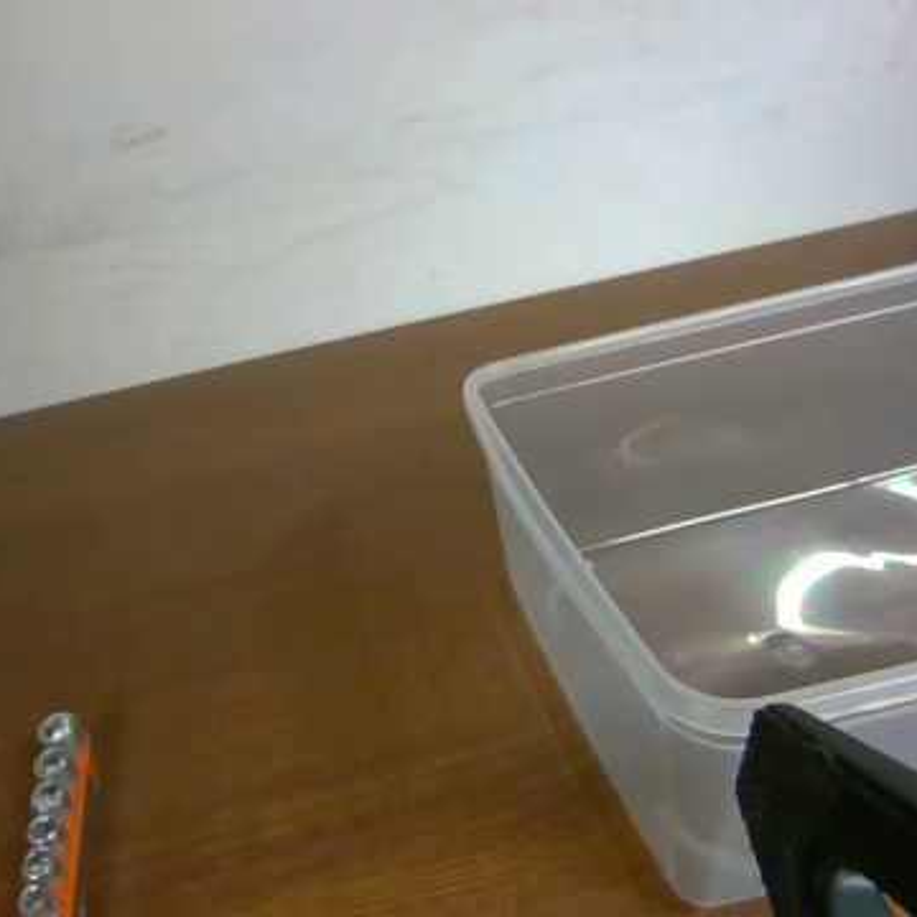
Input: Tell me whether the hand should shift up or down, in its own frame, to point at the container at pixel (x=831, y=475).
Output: Down.
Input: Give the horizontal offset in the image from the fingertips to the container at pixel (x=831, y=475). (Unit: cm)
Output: 22 centimeters to the right.
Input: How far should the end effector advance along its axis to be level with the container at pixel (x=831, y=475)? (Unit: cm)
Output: Approx. 26 centimeters.
